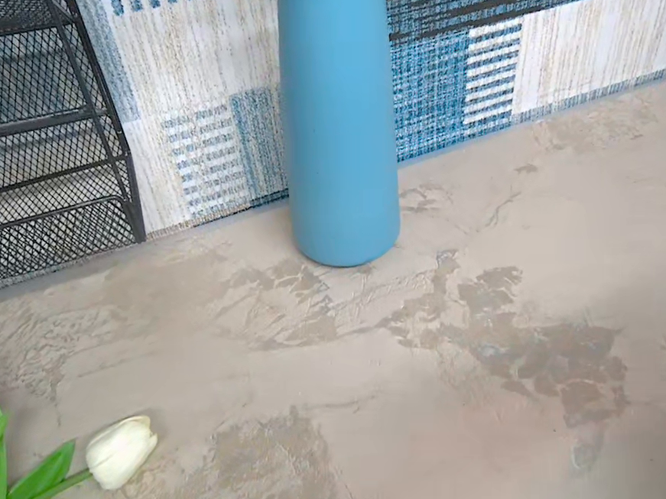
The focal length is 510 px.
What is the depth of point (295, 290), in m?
0.447
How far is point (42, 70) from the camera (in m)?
0.425
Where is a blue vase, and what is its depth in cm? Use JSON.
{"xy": [331, 16], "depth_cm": 33.2}
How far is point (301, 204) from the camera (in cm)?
43.0
